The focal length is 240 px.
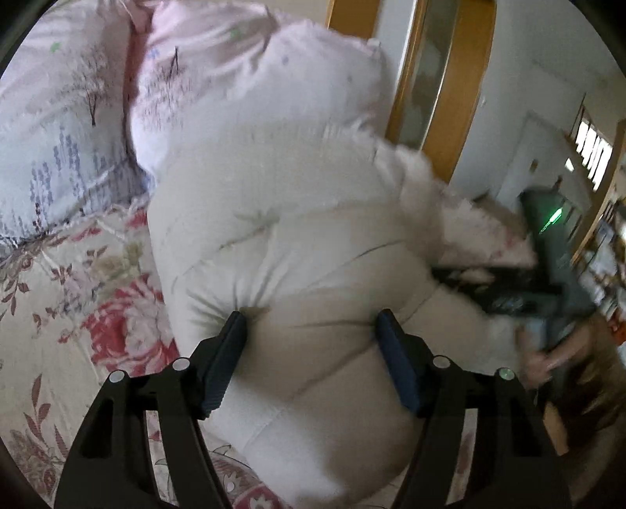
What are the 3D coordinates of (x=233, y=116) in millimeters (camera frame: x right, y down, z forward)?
(-114, -201, 296)

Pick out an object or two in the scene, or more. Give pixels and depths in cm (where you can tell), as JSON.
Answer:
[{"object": "pillows", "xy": [234, 89], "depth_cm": 28.3}, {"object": "floral bedspread", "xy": [70, 274]}, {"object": "cream puffer jacket", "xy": [297, 243]}]

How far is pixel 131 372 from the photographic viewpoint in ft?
0.419

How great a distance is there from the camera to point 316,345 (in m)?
0.099

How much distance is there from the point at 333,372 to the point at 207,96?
0.361m

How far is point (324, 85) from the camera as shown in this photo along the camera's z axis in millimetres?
344

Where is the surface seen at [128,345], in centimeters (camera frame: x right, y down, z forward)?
(-14.9, 7.4, 14.3)

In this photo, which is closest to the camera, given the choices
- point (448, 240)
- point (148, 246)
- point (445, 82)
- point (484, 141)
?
point (148, 246)

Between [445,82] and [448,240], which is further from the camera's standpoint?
[445,82]

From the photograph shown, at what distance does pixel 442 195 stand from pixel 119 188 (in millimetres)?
644

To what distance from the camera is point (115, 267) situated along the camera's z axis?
0.194 meters

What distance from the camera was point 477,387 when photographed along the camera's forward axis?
2.25 inches

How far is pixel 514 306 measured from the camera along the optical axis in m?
0.136

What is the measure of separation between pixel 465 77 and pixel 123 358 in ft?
6.364

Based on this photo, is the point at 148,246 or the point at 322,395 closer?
the point at 322,395

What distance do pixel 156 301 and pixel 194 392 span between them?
6.22 inches

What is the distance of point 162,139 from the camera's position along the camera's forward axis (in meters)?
0.261

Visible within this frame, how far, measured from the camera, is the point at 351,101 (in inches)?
15.48
